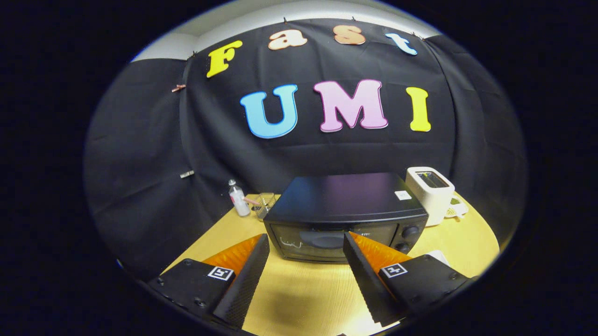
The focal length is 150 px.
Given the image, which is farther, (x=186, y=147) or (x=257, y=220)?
(x=186, y=147)

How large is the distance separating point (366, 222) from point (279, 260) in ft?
0.897

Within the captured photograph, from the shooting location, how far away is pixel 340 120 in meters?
0.742

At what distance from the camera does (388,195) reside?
0.295 meters

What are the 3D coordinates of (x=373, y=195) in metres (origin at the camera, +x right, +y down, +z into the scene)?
(0.151, 0.054, 0.306)

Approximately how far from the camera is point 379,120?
2.327 feet

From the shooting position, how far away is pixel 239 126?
815mm

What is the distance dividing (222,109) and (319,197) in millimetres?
873

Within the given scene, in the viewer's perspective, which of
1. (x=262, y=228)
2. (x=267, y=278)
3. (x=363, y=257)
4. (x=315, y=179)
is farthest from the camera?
(x=262, y=228)

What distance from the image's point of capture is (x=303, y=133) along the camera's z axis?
79.3cm

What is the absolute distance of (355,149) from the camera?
0.779 m

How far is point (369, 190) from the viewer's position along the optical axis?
335 millimetres

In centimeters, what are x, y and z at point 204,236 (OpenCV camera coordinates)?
(-41.2, 29.8, 48.6)

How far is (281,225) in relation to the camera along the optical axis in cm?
27.7

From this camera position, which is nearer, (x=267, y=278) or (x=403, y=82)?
(x=267, y=278)

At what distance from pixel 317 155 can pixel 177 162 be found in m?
0.899

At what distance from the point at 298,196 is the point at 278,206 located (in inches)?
2.22

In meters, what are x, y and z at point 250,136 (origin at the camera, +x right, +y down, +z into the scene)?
(-0.315, -0.253, 0.832)

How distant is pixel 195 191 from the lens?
34.29 inches

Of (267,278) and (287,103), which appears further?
(287,103)

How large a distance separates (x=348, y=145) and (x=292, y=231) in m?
0.640

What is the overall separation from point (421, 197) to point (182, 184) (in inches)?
48.45

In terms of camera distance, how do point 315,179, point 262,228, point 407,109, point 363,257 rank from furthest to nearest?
point 407,109 → point 262,228 → point 315,179 → point 363,257
